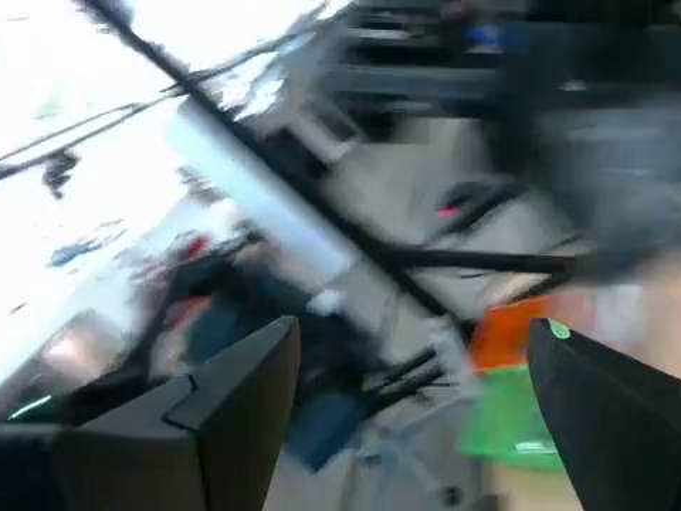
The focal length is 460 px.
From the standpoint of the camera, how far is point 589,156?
0.451ft

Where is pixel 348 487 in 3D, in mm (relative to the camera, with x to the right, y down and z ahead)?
(41, 1152, 2275)

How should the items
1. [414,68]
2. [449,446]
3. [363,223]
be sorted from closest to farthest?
[414,68] → [363,223] → [449,446]

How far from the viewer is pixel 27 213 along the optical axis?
3962mm

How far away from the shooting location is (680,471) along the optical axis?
0.189ft

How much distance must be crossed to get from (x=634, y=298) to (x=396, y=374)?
1.429ft

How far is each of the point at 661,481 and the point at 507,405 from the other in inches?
22.14

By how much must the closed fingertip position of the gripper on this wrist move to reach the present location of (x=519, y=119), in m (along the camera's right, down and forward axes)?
(0.042, -0.065, 0.043)

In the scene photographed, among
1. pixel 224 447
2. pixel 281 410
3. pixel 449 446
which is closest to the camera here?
pixel 224 447

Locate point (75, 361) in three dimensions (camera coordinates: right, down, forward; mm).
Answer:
(-2333, 936, 4211)

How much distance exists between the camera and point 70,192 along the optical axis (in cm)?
405.9

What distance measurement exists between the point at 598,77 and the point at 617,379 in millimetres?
105

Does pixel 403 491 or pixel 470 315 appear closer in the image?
pixel 470 315

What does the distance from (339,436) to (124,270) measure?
331.3 cm

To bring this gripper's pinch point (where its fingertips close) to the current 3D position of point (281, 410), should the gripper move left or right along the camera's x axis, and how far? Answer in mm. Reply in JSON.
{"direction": "left", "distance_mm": 30}

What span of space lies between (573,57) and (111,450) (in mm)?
159

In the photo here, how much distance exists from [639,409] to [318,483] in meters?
2.763

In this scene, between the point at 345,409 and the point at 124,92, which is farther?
the point at 124,92

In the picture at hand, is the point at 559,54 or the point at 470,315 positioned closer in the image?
the point at 559,54

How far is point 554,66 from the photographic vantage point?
145 millimetres

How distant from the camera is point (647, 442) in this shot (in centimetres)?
6.3

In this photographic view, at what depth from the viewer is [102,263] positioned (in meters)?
4.228

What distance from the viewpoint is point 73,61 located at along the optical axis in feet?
11.630

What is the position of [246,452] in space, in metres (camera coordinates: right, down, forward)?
(-0.015, 0.032, 0.076)

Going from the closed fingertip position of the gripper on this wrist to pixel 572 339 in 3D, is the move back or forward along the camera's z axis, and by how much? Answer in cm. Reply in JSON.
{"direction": "back", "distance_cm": 2.0}

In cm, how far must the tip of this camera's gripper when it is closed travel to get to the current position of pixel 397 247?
56.0

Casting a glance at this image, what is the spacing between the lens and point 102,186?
4212mm
